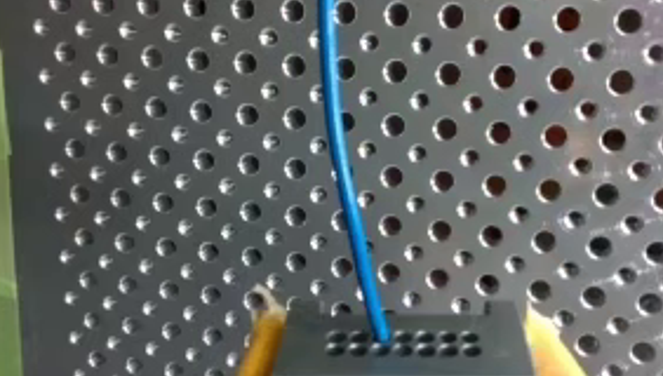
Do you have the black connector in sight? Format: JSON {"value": true}
